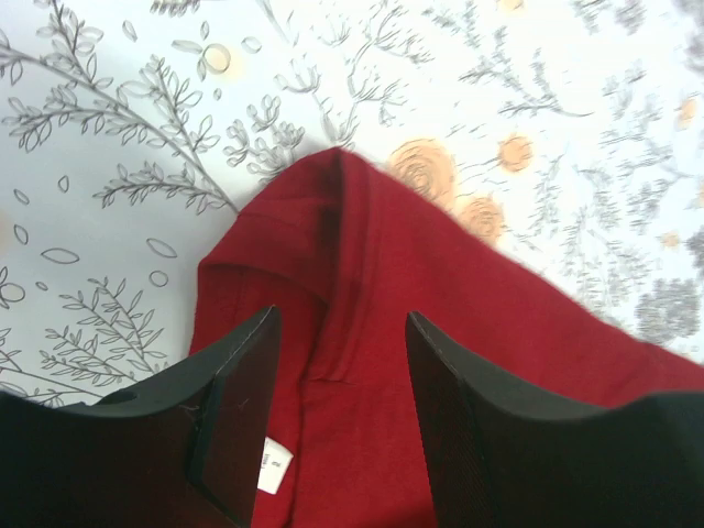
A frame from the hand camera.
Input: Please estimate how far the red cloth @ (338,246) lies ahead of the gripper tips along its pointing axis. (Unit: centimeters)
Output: 4.8 cm.
